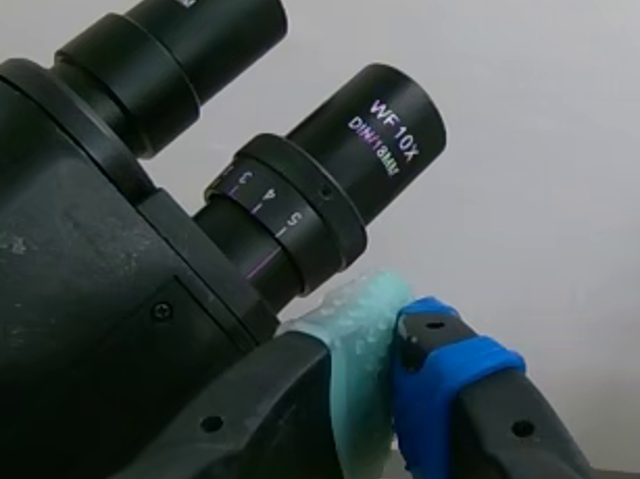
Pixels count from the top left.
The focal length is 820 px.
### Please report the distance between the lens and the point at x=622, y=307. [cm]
From where the picture was taken, the point at x=622, y=307 is about 126.4 centimetres away.

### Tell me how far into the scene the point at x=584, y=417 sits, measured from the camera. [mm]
The camera is separated from the point at x=584, y=417 by 1414 millimetres.

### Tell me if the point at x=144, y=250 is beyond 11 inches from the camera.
No

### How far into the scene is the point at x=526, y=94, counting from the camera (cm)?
In this image, the depth of the point at x=526, y=94 is roughly 107.8 centimetres.

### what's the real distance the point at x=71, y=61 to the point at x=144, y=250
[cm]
The point at x=71, y=61 and the point at x=144, y=250 sit about 6.4 centimetres from each other.

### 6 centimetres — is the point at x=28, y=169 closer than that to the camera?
No

